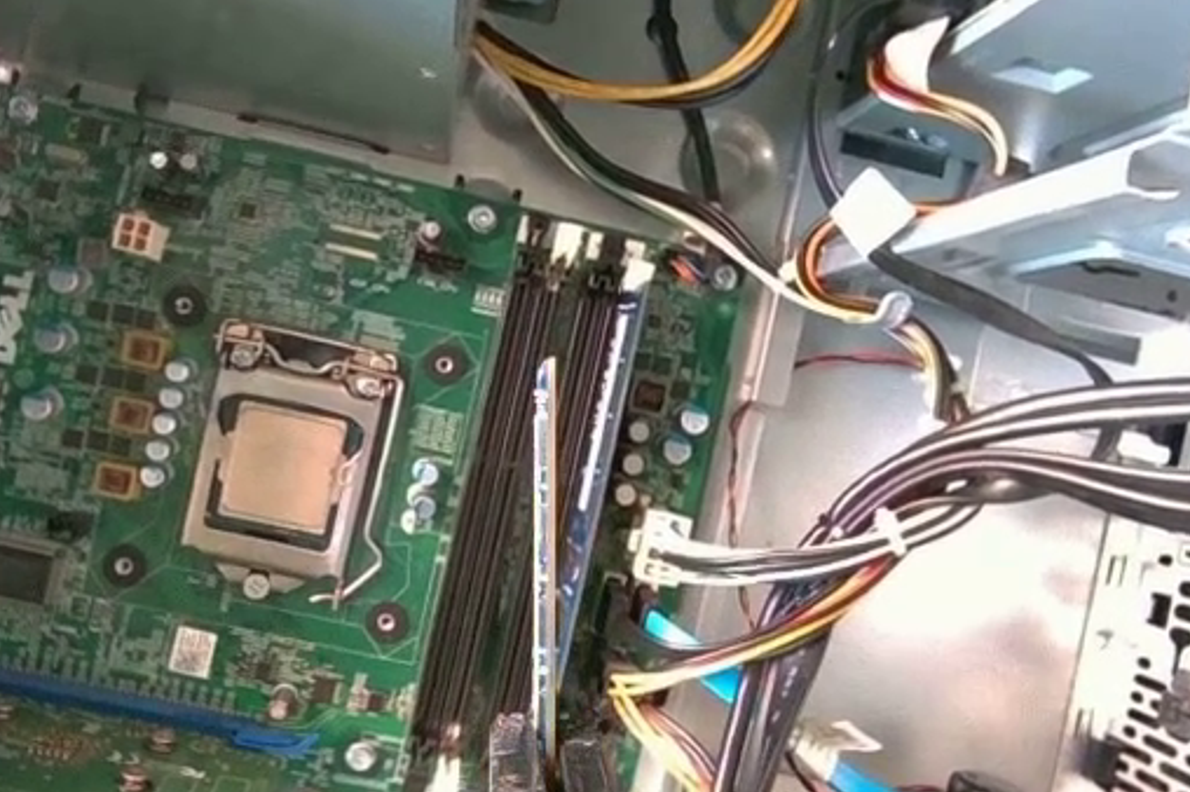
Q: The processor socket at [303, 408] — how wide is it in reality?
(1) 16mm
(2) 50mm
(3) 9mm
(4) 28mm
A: 2
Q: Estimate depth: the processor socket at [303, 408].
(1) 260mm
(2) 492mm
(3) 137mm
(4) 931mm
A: 1
